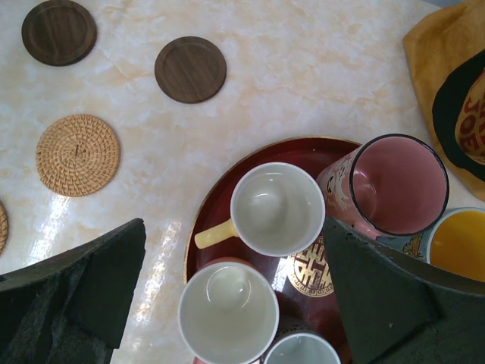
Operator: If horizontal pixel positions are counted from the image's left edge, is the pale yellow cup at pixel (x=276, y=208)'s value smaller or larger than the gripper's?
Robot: Larger.
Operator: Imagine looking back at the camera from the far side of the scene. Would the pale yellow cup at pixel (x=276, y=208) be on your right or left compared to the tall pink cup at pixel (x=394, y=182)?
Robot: Right.
